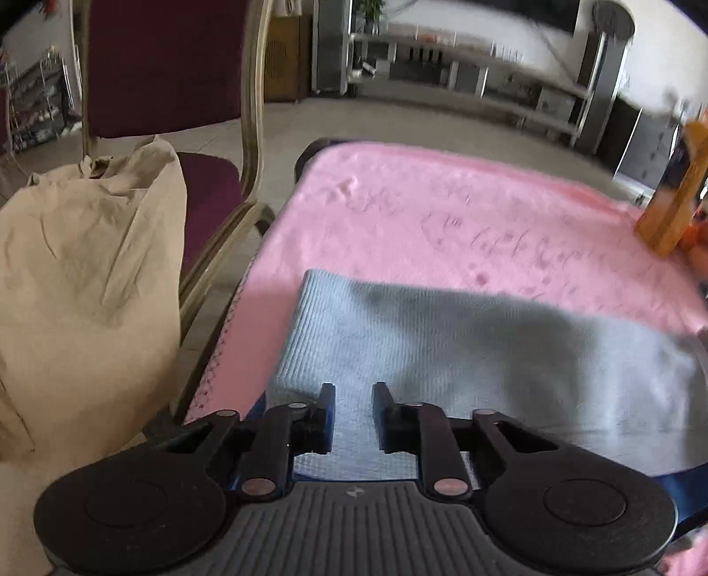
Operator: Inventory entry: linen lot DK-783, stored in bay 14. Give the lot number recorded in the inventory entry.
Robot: The lot number is DK-783.
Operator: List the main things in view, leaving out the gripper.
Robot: There is a folded grey-blue cloth, a pink patterned cover on a table, a beige cloth, a maroon chair, and shelves in the background.
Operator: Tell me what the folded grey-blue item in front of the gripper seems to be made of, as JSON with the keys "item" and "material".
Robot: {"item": "folded grey-blue item", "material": "fabric"}
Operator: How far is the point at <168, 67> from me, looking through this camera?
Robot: approximately 29.9 centimeters
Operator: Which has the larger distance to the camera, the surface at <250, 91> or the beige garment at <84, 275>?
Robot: the surface at <250, 91>
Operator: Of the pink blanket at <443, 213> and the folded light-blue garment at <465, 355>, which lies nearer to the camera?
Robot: the folded light-blue garment
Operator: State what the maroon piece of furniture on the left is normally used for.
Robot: It is a chair, normally used for sitting on.
